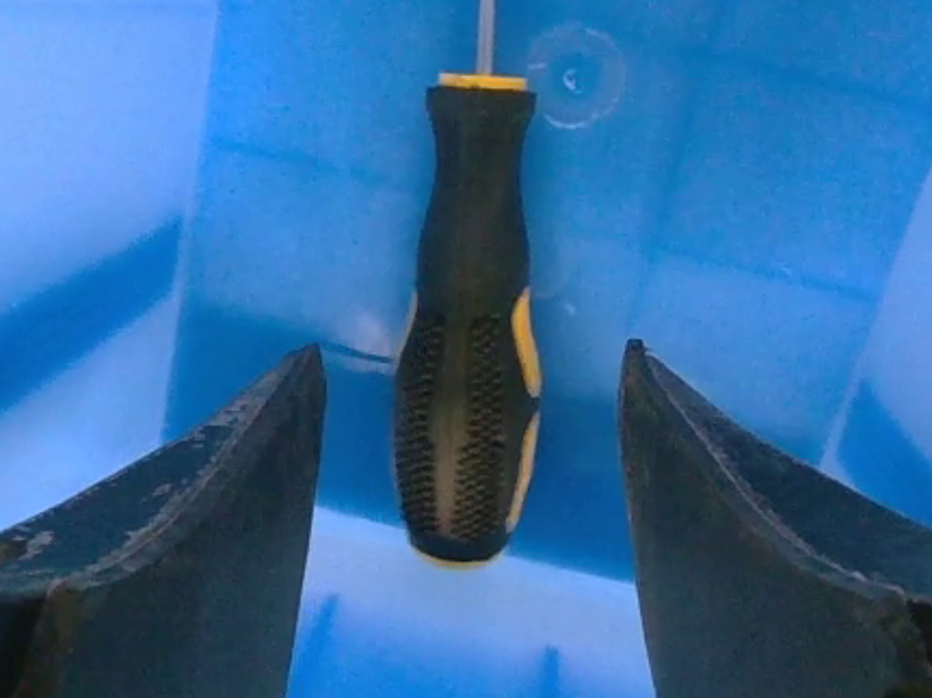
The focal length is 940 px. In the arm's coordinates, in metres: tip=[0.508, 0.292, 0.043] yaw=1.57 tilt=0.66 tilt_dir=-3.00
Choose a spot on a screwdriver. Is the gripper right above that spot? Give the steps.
Screwdriver: at (470, 329)
Where the gripper would land: (474, 359)
Offset right in the picture ≈ 0.000 m
Offset up in the picture ≈ 0.004 m
Picture right, in the arm's axes = (cos(yaw), sin(yaw)) = (cos(1.57), sin(1.57)) = (0.001, 1.000)
Picture up, in the arm's axes = (-sin(yaw), cos(yaw)) = (-1.000, 0.001)
Move = offset right · picture right + offset up · picture up = 0.000 · (0.001, 1.000) + 0.004 · (-1.000, 0.001) = (-0.004, 0.000) m
Target = tip + move = (0.508, 0.292) + (-0.004, 0.000) = (0.504, 0.292) m
Distance to move = √((-0.004)² + 0.000²) = 0.004 m
Lined up (within 0.02 m)? 0.004 < 0.02, so yes
